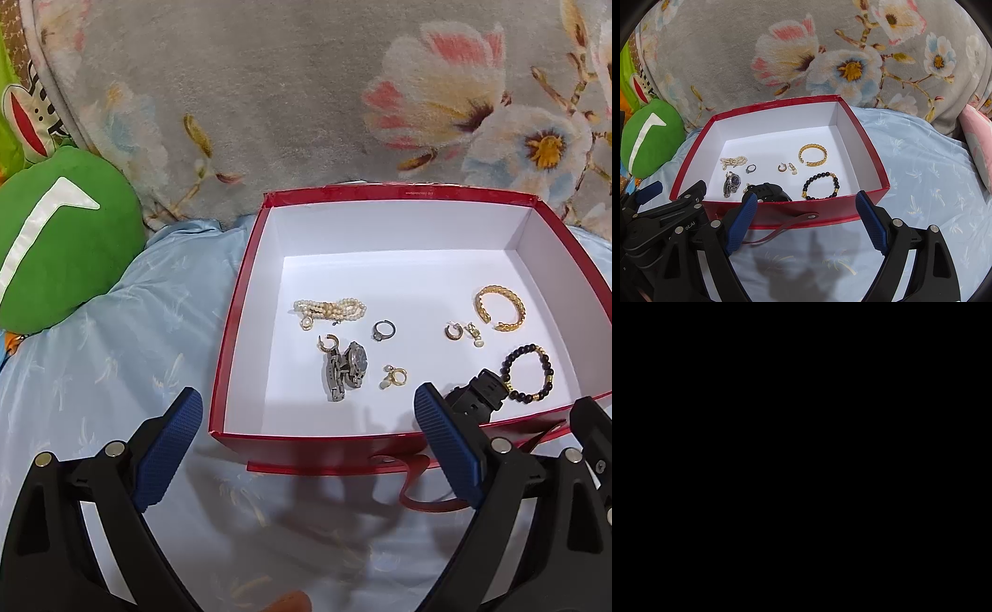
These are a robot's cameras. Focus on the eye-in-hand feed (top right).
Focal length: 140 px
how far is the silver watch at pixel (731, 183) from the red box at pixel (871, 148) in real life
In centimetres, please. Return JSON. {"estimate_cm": 26.0}
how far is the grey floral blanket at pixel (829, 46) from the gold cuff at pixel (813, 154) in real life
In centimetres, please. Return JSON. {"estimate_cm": 26.7}
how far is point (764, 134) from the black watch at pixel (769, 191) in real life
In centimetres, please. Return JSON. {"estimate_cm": 22.1}
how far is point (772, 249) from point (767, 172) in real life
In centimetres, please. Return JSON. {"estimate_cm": 15.2}
